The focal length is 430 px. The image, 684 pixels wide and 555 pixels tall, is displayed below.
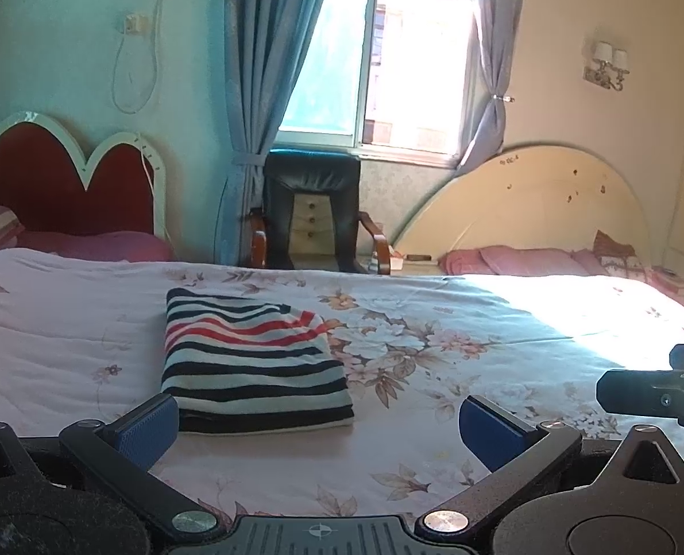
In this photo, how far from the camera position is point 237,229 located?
1911mm

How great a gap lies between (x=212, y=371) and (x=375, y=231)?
1.493 meters

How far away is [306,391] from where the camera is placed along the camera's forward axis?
46.8 centimetres

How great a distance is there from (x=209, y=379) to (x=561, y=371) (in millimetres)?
556

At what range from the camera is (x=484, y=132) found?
2053mm

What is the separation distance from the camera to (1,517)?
0.046 meters

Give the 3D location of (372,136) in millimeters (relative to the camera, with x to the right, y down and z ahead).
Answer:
(158, -711, 2102)

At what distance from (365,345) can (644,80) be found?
2.858 m

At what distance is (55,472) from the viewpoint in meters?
0.072

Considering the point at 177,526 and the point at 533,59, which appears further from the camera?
the point at 533,59

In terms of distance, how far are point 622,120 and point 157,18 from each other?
2727mm

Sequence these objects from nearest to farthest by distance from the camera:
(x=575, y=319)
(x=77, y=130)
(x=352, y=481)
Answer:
(x=352, y=481) → (x=575, y=319) → (x=77, y=130)

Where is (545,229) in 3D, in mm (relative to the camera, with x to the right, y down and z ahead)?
(1197, -288, 2335)

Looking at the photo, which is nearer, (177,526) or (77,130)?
(177,526)

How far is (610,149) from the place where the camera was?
2.257 m

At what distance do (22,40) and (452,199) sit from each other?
2.425m

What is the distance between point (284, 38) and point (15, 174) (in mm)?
1464

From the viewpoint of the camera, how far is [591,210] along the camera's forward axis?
2.356 meters

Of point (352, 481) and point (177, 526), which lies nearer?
point (177, 526)

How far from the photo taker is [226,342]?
0.525 metres

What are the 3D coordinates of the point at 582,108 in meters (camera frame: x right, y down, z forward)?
(1.434, -1.011, 2.135)

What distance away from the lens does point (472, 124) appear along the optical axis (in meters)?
2.088

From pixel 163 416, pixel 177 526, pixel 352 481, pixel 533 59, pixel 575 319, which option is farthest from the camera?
pixel 533 59
